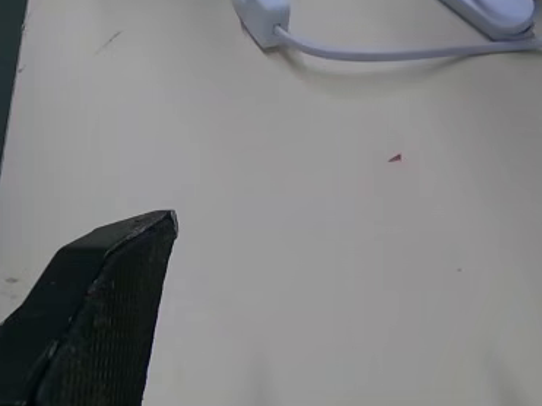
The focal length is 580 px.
How far is the surface at (344, 132) from where the picture was taken? Tell me briefly.
0.261 m or so.
How far apart are the surface at (265, 358) and the surface at (344, 132) in real space, point to point? Tell me briefly.
Straight line: 0.109 m.
How far does the surface at (284, 345) sit from the surface at (297, 384)? Tell me briefly.
Roughly 0.014 m.
Which is farther from the spot the photo was taken from, the surface at (265, 358) or the surface at (143, 246)? Tell me briefly.
The surface at (265, 358) is further away.
What's the range from the camera to the surface at (34, 168)? Tell me briefly.
I'd say 0.250 m.
Next: the surface at (411, 126) or the surface at (297, 384), which is closer to the camera? Tell me briefly.
The nearer one is the surface at (297, 384).
If I'm looking through this camera, how far away is the surface at (284, 345)? Tell me briefly.
Maybe 0.207 m.
Please give distance of the surface at (143, 246) from the surface at (34, 168). Tell me briefly.
They're about 0.182 m apart.
